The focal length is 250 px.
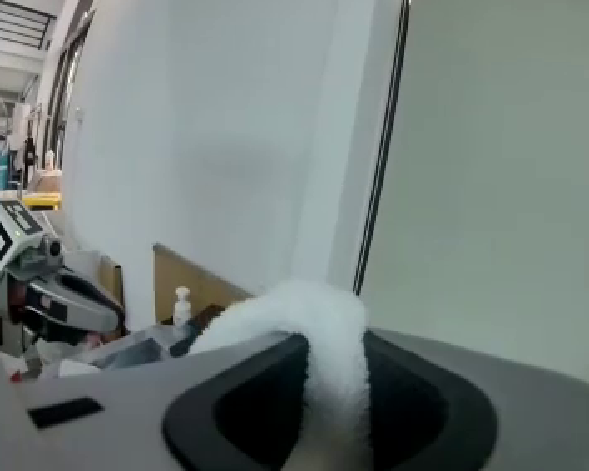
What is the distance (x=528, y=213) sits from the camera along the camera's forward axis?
47.7cm

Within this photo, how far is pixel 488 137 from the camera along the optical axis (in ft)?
1.638

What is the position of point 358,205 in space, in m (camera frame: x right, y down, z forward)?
(0.166, -0.077, 0.635)

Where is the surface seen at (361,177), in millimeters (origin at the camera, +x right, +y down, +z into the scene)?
(168, -146, 601)

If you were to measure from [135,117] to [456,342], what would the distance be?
1.523 meters

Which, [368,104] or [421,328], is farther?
[421,328]

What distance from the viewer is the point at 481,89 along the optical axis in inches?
18.94

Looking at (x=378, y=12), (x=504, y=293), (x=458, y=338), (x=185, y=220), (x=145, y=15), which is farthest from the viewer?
(x=145, y=15)

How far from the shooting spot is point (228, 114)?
70.2 centimetres

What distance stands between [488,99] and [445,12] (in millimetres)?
305

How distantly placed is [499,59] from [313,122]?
1.804 feet

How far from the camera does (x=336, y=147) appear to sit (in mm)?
514

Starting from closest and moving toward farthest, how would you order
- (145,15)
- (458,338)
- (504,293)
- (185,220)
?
(504,293), (458,338), (185,220), (145,15)

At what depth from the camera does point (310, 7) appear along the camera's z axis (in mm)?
526

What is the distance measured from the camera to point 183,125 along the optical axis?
2.684ft

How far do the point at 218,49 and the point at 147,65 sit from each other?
0.522 meters

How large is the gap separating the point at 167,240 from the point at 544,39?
1396 millimetres

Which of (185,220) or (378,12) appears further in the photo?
(185,220)

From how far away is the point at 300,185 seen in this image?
1.983ft

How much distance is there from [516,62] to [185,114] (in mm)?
1056

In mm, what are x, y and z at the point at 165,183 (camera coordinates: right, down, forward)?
(-488, -183, 899)

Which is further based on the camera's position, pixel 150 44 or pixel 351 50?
pixel 150 44

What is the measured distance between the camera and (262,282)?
0.705 metres
